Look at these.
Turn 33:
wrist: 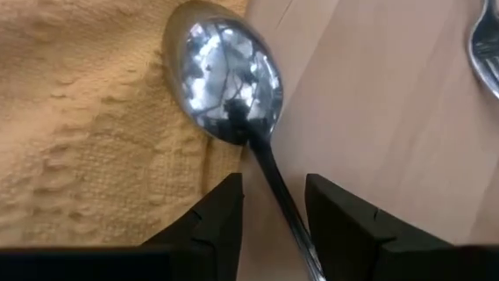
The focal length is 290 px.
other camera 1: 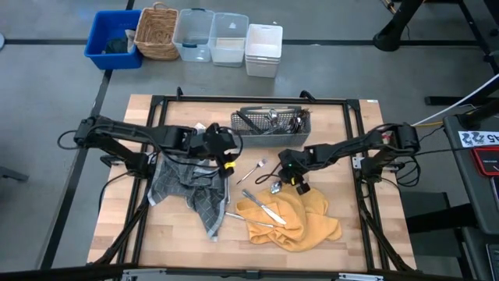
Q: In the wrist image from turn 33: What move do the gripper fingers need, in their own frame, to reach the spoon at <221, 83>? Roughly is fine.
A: left 19 millimeters; up 38 millimeters; forward 7 millimeters
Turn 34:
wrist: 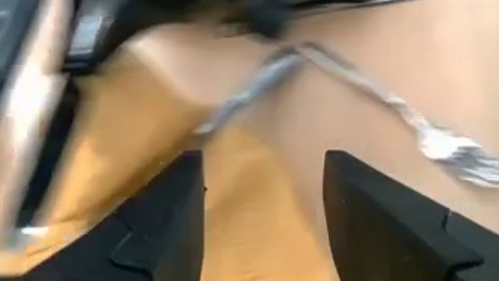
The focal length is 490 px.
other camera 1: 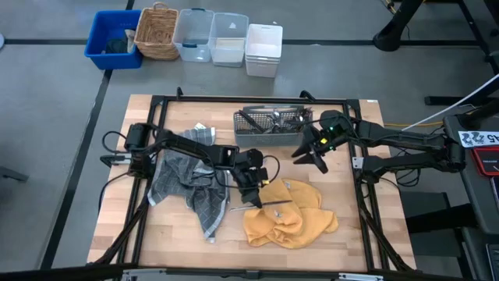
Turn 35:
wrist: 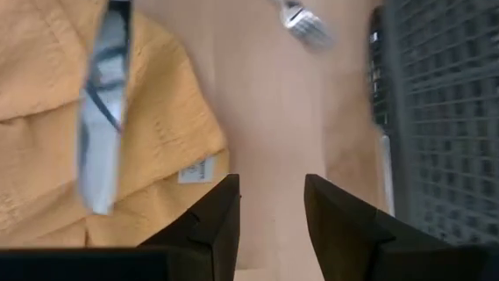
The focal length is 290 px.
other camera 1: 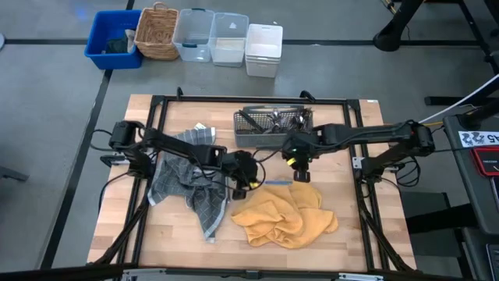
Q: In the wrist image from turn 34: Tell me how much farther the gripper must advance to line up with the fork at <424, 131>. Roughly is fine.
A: 190 millimeters
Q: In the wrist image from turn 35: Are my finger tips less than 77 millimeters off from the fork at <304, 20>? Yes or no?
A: no
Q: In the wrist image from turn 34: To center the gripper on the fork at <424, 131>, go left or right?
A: right
